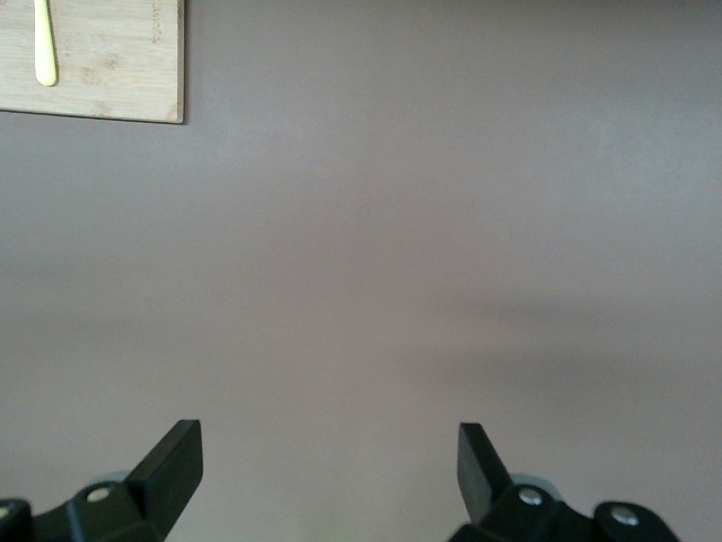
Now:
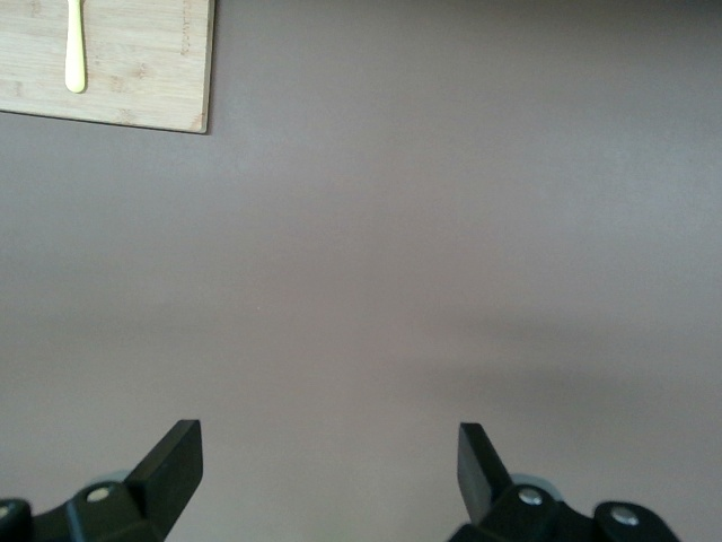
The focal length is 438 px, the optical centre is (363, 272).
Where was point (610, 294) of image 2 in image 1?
[599, 271]
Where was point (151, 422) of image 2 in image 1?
[144, 416]
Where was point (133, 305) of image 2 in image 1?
[119, 300]
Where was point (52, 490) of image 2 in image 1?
[50, 486]
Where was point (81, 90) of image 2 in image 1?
[53, 83]
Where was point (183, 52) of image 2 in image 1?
[154, 40]
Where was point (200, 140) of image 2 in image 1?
[177, 130]
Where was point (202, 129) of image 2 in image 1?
[178, 119]
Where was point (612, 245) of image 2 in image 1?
[599, 222]
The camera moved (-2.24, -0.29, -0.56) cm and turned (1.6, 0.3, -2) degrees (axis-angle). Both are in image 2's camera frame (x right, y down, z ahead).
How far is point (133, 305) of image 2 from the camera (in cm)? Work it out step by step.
In image 1: (119, 300)
Lens distortion: small
Without the rotation = (119, 300) rotated by (-1.6, -0.3, 2) degrees = (114, 304)
Disparity in x = 114 − 133 = -19 px
Pixels from centre = 114 − 363 = -249 px
Depth = (focal length × move right − pixels from centre × move ahead) / disparity = (438 × (-2.24) − (-249) × (-0.56)) / (-19) = (-981.12 − 139.44) / (-19) = -1120.56 / (-19) = 59.0 cm
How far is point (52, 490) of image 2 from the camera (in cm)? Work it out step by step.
In image 1: (50, 486)
Lens distortion: small
Without the rotation = (50, 486) rotated by (-1.6, -0.3, 2) degrees = (34, 491)
Disparity in x = 34 − 52 = -18 px
Pixels from centre = 34 − 363 = -329 px
Depth = (focal length × move right − pixels from centre × move ahead) / disparity = (438 × (-2.24) − (-329) × (-0.56)) / (-18) = (-981.12 − 184.24) / (-18) = -1165.36 / (-18) = 64.7 cm
